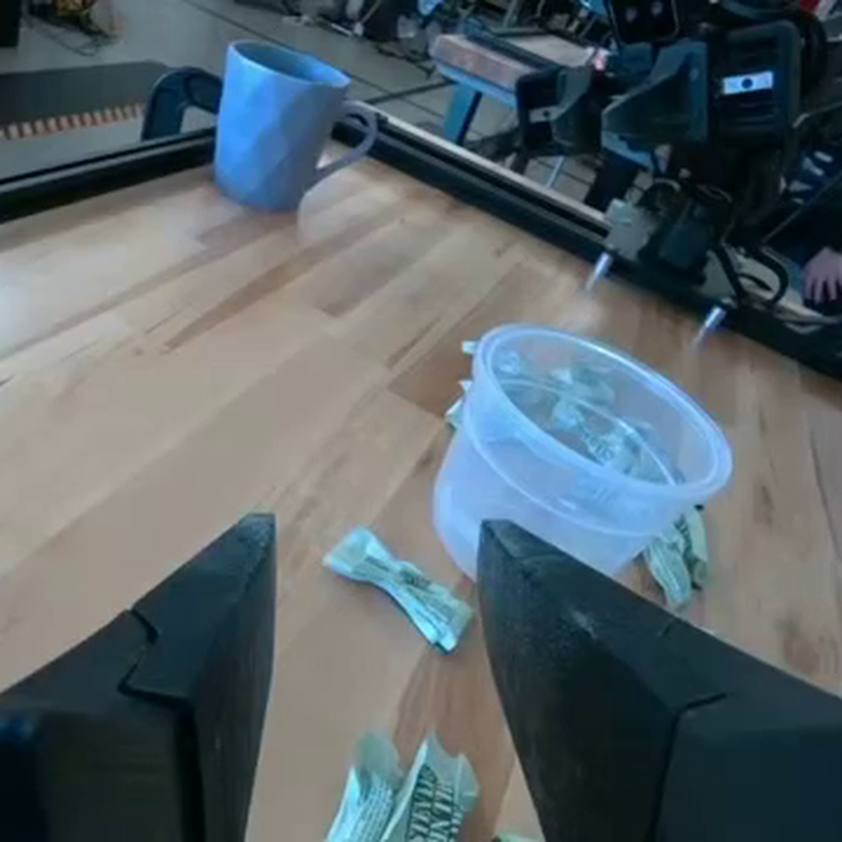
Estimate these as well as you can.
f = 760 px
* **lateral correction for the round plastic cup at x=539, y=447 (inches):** right: 2.9
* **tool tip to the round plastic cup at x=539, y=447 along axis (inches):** 6.8
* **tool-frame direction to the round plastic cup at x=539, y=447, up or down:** down
